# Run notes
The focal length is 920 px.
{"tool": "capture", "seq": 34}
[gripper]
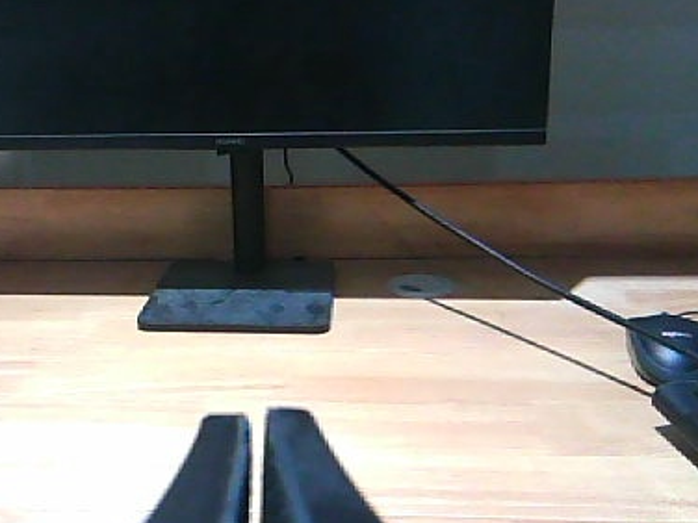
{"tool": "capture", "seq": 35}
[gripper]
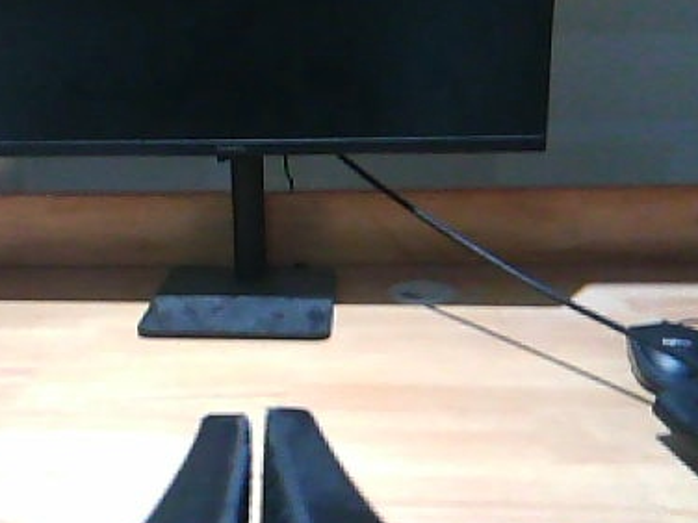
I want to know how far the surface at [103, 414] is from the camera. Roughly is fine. About 670 mm.
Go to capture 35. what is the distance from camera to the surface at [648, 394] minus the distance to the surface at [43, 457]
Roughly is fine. Just about 108 mm.
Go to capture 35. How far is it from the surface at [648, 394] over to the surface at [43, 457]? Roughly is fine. About 443 mm.
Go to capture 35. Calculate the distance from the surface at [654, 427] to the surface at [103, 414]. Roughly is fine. Roughly 390 mm in a straight line.
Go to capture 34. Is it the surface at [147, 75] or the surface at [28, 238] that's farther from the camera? The surface at [28, 238] is the more distant one.
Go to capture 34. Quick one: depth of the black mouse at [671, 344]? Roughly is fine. Roughly 699 mm from the viewpoint.
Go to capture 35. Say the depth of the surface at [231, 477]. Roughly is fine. Roughly 97 mm.
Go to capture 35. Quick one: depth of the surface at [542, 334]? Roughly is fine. 822 mm or so.
